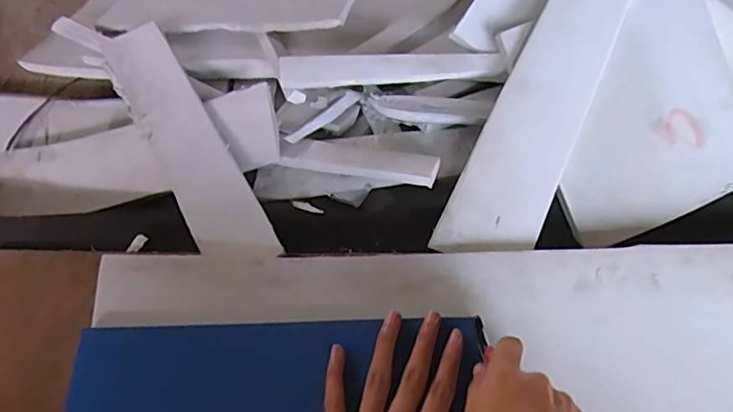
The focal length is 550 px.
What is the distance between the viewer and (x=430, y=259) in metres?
0.42

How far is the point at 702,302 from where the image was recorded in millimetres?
404

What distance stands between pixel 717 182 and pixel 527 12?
21.4 cm

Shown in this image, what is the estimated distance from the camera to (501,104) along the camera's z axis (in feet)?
1.50

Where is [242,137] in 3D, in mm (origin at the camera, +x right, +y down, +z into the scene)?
(-112, -62, 503)

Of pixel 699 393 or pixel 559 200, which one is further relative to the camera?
pixel 559 200

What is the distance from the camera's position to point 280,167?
1.678 feet

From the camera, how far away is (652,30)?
0.47m

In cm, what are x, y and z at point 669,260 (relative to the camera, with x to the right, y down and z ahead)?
(22.9, 4.2, 41.8)

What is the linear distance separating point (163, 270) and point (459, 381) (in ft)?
0.77

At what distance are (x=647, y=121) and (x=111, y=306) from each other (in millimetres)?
451

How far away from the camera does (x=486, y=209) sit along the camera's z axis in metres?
0.44

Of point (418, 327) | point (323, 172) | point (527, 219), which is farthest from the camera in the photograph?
point (323, 172)

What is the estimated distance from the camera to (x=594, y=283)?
0.41 metres

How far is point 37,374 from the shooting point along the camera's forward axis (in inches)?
16.83

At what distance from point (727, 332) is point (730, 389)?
0.04m

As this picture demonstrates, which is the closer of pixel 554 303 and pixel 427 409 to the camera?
pixel 427 409

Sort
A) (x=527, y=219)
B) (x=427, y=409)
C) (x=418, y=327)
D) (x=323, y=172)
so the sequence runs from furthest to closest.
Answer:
(x=323, y=172) > (x=527, y=219) > (x=418, y=327) > (x=427, y=409)

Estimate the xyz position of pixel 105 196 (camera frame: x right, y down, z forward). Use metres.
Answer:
(-0.241, -0.009, 0.511)

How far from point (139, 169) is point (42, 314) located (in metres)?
0.14

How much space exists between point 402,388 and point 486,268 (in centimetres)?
11.1

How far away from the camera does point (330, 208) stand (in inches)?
19.45

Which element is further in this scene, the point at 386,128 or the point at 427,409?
the point at 386,128
